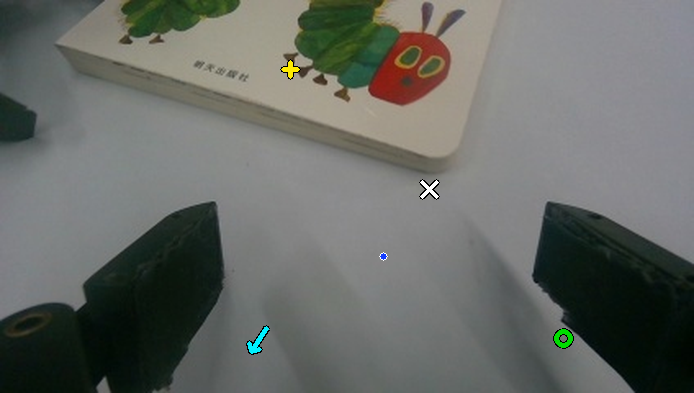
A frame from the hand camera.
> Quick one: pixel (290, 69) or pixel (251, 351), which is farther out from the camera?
Pixel (290, 69)
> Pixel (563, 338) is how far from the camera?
About 0.101 m
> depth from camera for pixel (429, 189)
About 0.128 m
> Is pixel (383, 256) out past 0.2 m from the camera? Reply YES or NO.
NO
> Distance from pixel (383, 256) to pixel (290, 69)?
About 0.085 m
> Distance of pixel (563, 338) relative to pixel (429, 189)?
About 0.060 m
